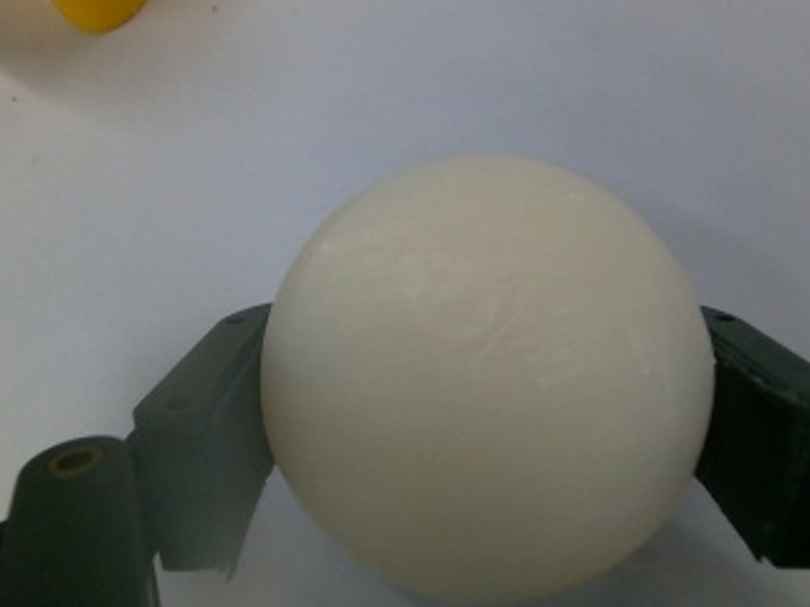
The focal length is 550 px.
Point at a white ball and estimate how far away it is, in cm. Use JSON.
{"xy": [487, 365], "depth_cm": 6.8}
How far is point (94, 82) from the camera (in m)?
0.16
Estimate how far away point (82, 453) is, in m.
0.07
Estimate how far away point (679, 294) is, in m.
0.08
